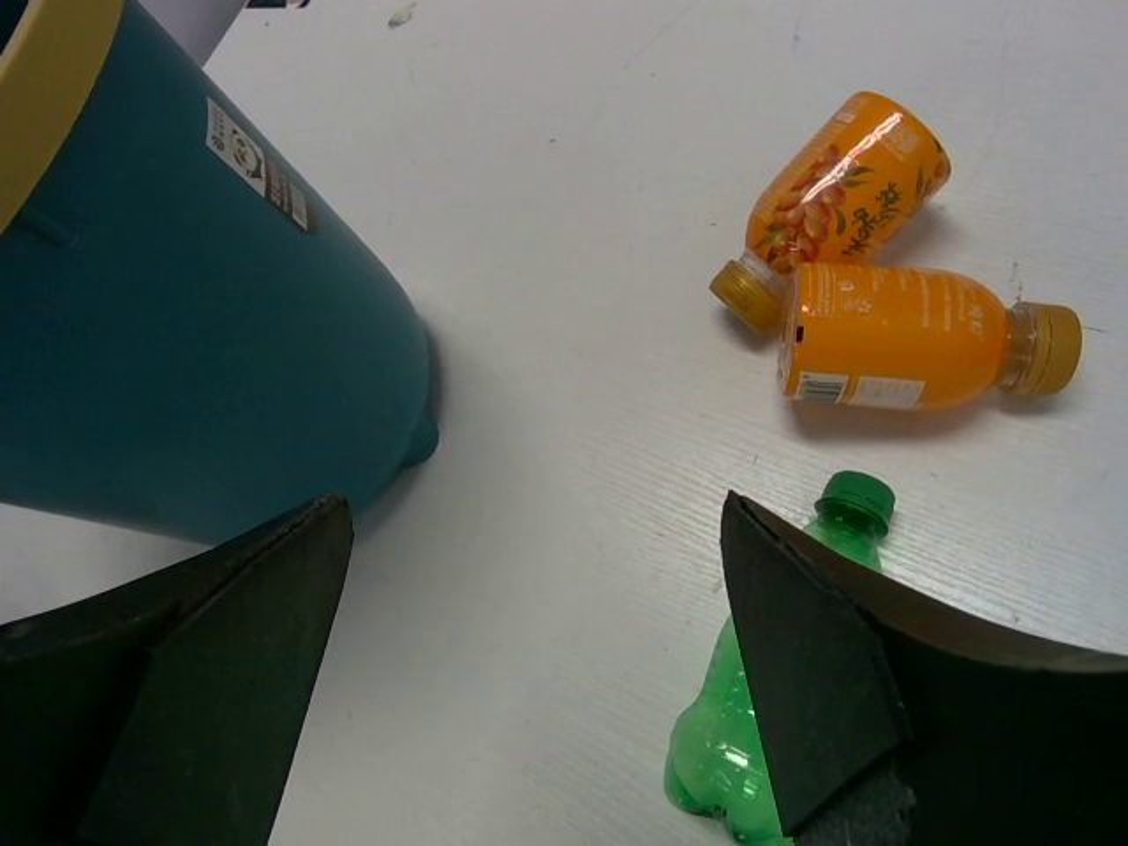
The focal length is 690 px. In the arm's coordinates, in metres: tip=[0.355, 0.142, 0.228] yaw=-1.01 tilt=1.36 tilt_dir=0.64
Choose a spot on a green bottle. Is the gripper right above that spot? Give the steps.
Green bottle: at (714, 762)
Where the gripper would land: (721, 653)
Error right in the picture ≈ 0.003 m
Error up in the picture ≈ -0.048 m
Picture right, in the arm's axes = (cos(yaw), sin(yaw)) = (cos(-1.01), sin(-1.01)) = (0.532, -0.847)
Picture up, in the arm's axes = (-sin(yaw), cos(yaw)) = (0.847, 0.532)
Move = error right × picture right + error up × picture up = 0.003 × (0.532, -0.847) + (-0.048) × (0.847, 0.532) = (-0.039, -0.028) m
Target = tip + move = (0.355, 0.142) + (-0.039, -0.028) = (0.316, 0.114) m
Distance to move = √((-0.039)² + (-0.028)²) = 0.048 m
Lined up (within 0.02 m)? 0.048 ≥ 0.02, so no
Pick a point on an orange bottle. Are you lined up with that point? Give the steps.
Orange bottle: at (875, 163)
Where the gripper would land: (721, 653)
Error right in the picture ≈ 0.104 m
Error up in the picture ≈ 0.201 m
Picture right, in the arm's axes = (cos(yaw), sin(yaw)) = (cos(-1.01), sin(-1.01)) = (0.532, -0.847)
Picture up, in the arm's axes = (-sin(yaw), cos(yaw)) = (0.847, 0.532)
Move = error right × picture right + error up × picture up = 0.104 × (0.532, -0.847) + 0.201 × (0.847, 0.532) = (0.226, 0.019) m
Target = tip + move = (0.355, 0.142) + (0.226, 0.019) = (0.581, 0.161) m
Distance to move = √(0.226² + 0.019²) = 0.227 m
Lined up (within 0.02 m)? 0.227 ≥ 0.02, so no
